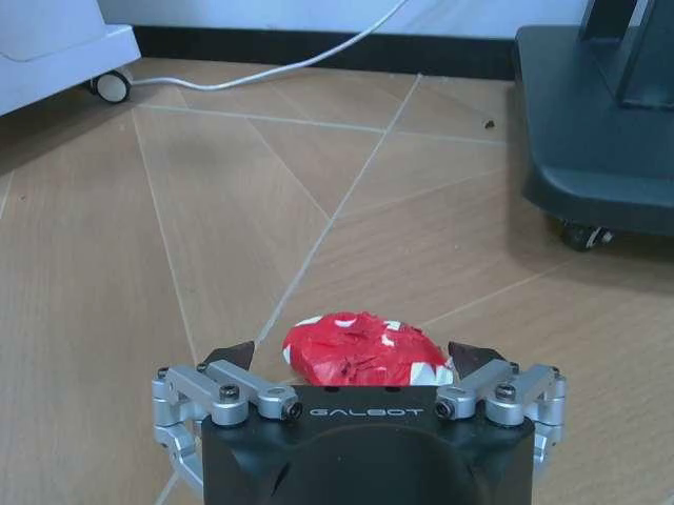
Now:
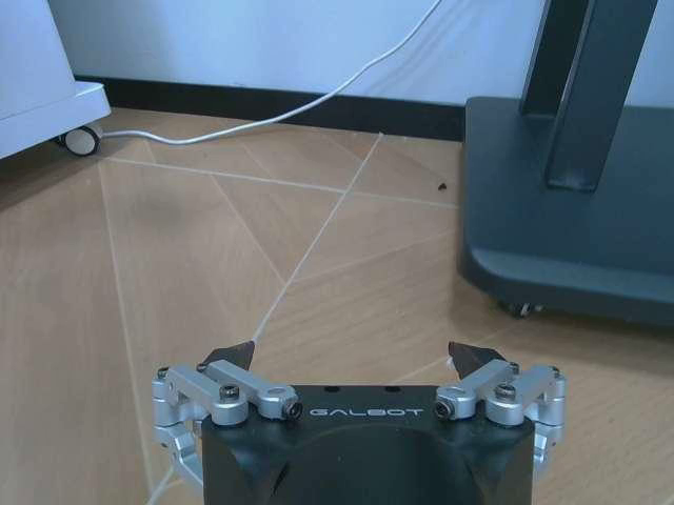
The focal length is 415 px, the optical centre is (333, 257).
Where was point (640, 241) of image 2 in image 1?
out of view
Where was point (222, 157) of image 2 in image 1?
[255, 101]
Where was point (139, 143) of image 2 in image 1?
[171, 90]
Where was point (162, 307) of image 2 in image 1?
[206, 243]
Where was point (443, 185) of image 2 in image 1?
[491, 123]
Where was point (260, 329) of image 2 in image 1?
[307, 262]
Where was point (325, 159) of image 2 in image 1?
[363, 101]
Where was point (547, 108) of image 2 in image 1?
[612, 32]
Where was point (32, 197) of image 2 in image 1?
[68, 143]
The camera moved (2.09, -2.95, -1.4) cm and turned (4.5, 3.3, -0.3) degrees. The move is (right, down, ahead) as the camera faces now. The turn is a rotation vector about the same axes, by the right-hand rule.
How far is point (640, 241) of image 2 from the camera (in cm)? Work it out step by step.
In image 1: out of view, so can't triangulate
Depth by eye ≈ 28.8 cm
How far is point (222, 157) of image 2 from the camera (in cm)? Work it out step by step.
In image 1: (255, 101)
Lens distortion: small
With the camera's turn undone = (255, 101) rotated by (-4.5, -3.3, 0.3) degrees = (233, 135)
Shift in y = 135 - 157 = -22 px
Pixels from centre = 135 - 257 = -122 px
Depth = (focal length · move down - pixels from centre · move ahead) / shift = (415 · (-2.95) - (-122) · (-1.4)) / (-22) = (-1224.25 - 170.8) / (-22) = -1395.05 / (-22) = 63.4 cm
